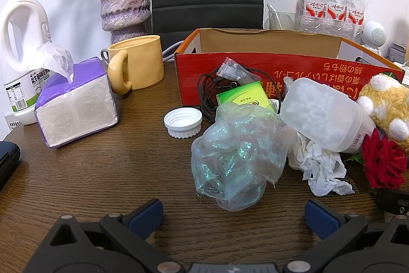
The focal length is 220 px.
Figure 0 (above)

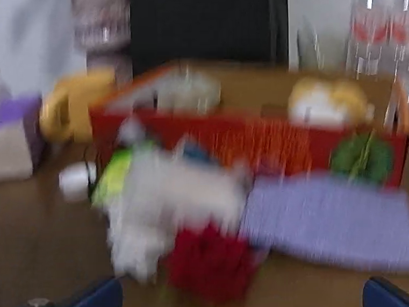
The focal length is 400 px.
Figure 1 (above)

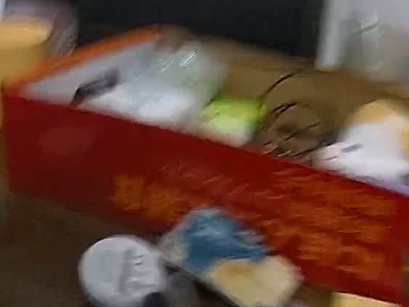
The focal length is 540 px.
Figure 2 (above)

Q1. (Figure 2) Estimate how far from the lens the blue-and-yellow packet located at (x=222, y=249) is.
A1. approximately 264 millimeters

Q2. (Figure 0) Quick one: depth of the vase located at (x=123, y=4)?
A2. approximately 382 millimeters

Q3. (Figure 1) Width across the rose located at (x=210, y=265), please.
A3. approximately 54 millimeters

